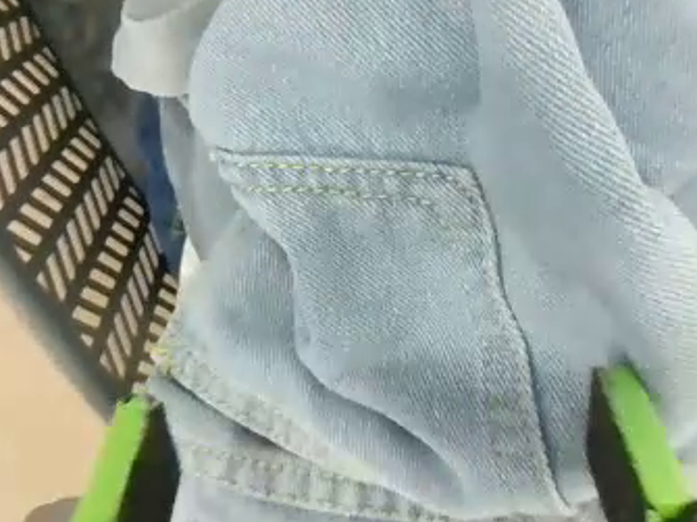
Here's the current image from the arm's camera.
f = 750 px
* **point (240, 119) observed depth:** 13.4 cm
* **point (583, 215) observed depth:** 11.1 cm
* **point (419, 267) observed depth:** 13.3 cm
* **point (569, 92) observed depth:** 10.5 cm
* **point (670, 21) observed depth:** 11.6 cm
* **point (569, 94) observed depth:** 10.5 cm
